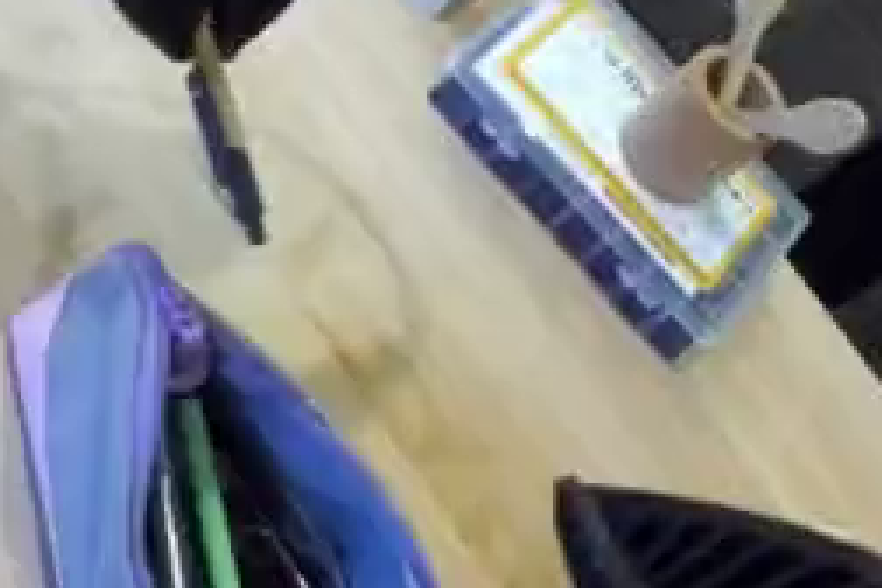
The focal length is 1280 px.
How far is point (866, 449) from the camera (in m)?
0.709
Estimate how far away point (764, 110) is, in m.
0.635
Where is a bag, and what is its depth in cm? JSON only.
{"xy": [117, 341], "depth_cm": 43.9}
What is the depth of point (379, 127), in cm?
64.5
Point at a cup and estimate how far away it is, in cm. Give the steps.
Pixel: (684, 138)
Opposite edges: (645, 185), (764, 66)
Size in the image = √((764 − 645)² + (185 − 66)²) = 168 px
Real size ≈ 8.1 cm
Depth = focal length × real size / size in the image = 1280 × 8.1 / 168 = 61.7 cm
